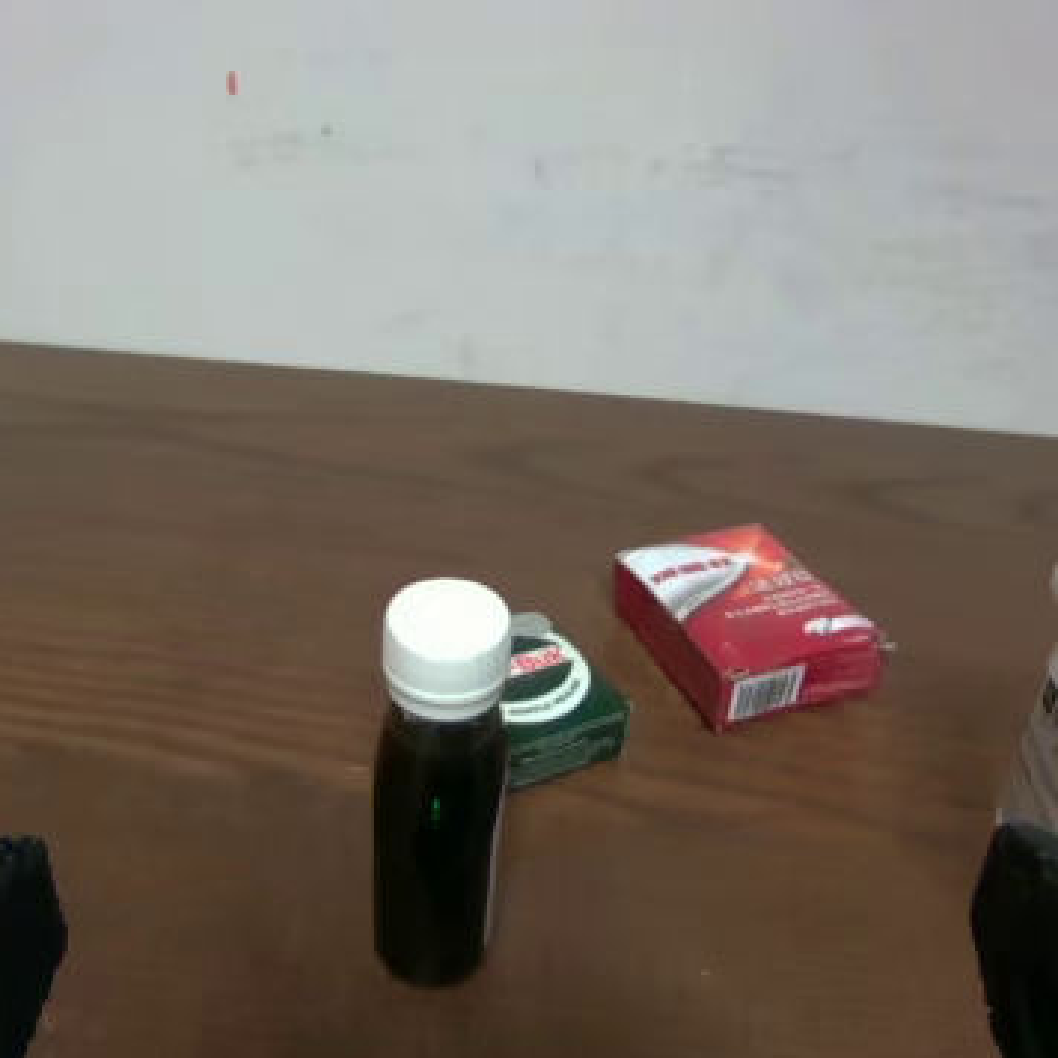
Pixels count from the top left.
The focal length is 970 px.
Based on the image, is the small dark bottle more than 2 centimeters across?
Yes
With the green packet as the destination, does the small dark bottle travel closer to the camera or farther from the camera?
Farther
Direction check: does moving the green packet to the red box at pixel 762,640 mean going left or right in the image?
Right
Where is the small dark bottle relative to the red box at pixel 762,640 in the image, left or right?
Left
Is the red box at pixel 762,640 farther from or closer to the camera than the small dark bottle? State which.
Farther
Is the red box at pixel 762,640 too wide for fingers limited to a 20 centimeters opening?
No
